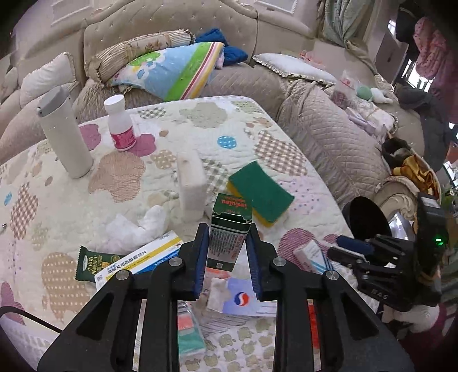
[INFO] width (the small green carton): 0.022 metres
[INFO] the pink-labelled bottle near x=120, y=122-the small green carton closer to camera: The small green carton
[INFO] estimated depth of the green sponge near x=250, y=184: 0.273 metres
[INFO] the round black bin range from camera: 0.392 metres
